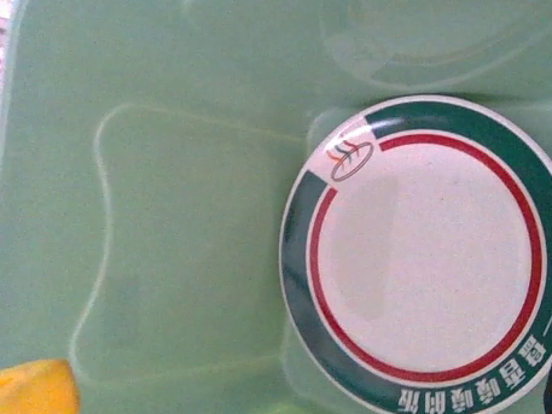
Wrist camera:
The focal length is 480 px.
Operator: Find the depth of the spot at pixel (272, 350). No need to be exact.
Robot: Somewhere near 13 inches.
Operator: depth of the spot at pixel (536, 377)
No need to be exact.
Robot: Looks like 8 inches.
Operator: If you measured from the camera, would the spot at pixel (478, 332) or the spot at pixel (350, 34) be closer?
Robot: The spot at pixel (350, 34) sits closer.
Operator: Tell me the distance from the camera to the spot at pixel (439, 400). No need to be exact.
Robot: Somewhere near 10 inches.
Operator: Could you estimate how far the spot at pixel (468, 385) is from the camera? No need to be exact.
Robot: It's 9 inches away.
Operator: Where along the depth axis is the spot at pixel (304, 103), counting from the camera? No need to be exact.
Robot: Close to 12 inches.
